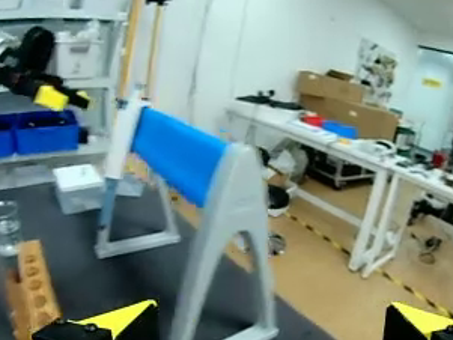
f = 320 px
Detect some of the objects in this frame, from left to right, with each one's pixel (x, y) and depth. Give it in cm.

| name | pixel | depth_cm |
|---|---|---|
| blue storage bin | [35, 131] | 138.5 |
| white storage bin | [74, 57] | 140.7 |
| white storage bin | [80, 188] | 60.0 |
| cardboard box | [309, 83] | 321.9 |
| cardboard box | [369, 121] | 323.6 |

